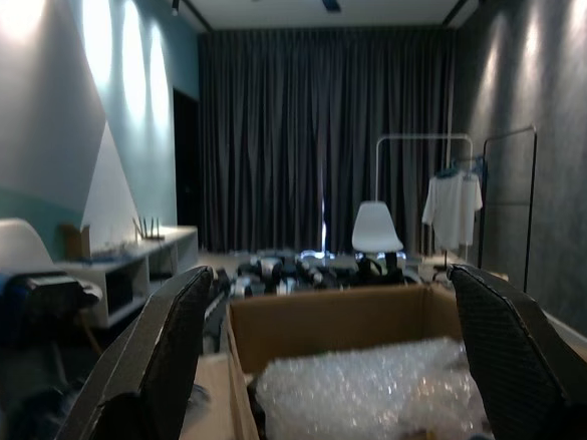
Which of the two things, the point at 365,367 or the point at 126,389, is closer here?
the point at 126,389

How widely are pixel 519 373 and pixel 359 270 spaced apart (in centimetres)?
83.8

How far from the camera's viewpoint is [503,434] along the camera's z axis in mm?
83

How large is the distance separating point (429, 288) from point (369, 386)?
11.18 inches

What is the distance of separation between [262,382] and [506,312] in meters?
0.295

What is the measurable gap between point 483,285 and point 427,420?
0.787ft

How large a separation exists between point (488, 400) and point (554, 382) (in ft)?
0.090

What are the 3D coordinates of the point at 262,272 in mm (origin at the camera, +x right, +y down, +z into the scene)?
(-69, 116, 905)

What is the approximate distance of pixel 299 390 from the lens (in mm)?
319

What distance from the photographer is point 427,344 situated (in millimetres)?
354

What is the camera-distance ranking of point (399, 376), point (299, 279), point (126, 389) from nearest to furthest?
1. point (126, 389)
2. point (399, 376)
3. point (299, 279)

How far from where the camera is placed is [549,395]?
0.243ft

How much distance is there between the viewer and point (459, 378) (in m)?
0.307

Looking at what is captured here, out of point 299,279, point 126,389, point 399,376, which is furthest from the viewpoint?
point 299,279

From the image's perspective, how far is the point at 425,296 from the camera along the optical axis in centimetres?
56.3

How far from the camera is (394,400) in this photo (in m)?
0.296

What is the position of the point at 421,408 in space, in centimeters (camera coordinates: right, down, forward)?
(9.2, 13.5, 28.8)

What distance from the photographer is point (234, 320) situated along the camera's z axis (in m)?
0.494

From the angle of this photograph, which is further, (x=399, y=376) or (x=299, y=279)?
(x=299, y=279)

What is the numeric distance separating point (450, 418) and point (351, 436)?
0.234ft

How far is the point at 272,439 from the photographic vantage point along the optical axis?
30.6cm

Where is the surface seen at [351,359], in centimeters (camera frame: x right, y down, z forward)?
(4.9, 11.8, 34.3)
